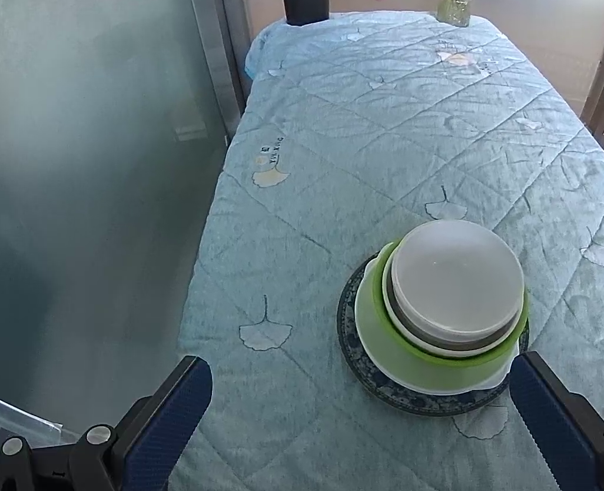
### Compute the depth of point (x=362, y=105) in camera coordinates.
52.2 cm

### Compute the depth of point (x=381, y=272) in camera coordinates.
27.6 cm

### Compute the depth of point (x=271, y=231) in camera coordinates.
40.0 cm

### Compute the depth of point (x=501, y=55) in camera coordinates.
61.1 cm

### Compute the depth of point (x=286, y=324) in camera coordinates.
33.0 cm

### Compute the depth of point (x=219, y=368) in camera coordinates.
31.2 cm

